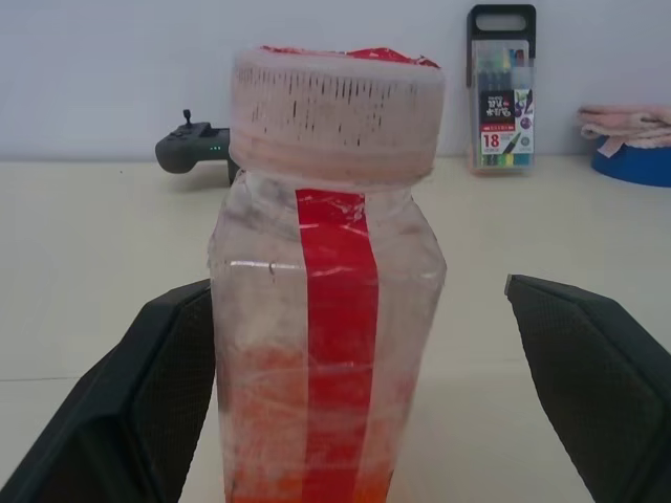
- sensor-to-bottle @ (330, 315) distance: 0.067 m
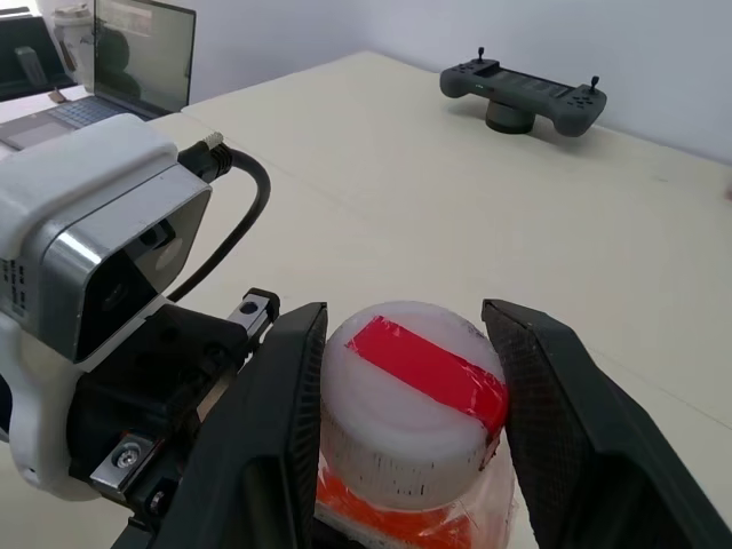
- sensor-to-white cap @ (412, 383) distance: 0.084 m
